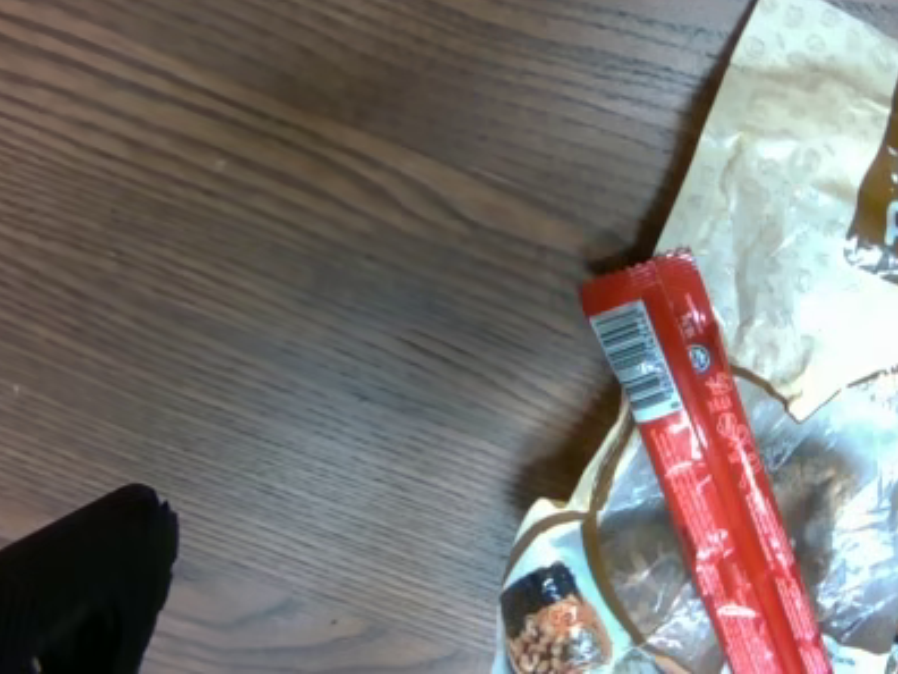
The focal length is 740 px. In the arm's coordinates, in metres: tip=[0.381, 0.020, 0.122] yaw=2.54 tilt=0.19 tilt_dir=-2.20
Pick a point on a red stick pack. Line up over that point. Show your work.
Red stick pack: pixel (645, 302)
Where the gripper would land: (545, 269)
Error right in the picture ≈ 0.027 m
Error up in the picture ≈ -0.004 m
Picture right, in the arm's axes = (cos(yaw), sin(yaw)) = (cos(2.54), sin(2.54)) = (-0.824, 0.566)
Picture up, in the arm's axes = (-sin(yaw), cos(yaw)) = (-0.566, -0.824)
Move = error right × picture right + error up × picture up = 0.027 × (-0.824, 0.566) + (-0.004) × (-0.566, -0.824) = (-0.020, 0.019) m
Target = tip + move = (0.381, 0.020) + (-0.020, 0.019) = (0.361, 0.039) m
Length of the move = √((-0.020)² + 0.019²) = 0.028 m
Lined up before moving (within 0.02 m)? 0.028 ≥ 0.02, so no
